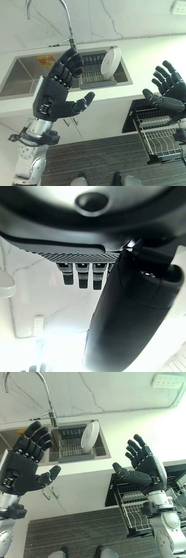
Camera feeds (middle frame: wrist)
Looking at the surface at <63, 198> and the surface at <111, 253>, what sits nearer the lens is the surface at <63, 198>.
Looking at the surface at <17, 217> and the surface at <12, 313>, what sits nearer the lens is the surface at <17, 217>.
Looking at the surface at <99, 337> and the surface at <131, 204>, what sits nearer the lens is the surface at <131, 204>.
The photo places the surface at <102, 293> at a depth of 79 mm.
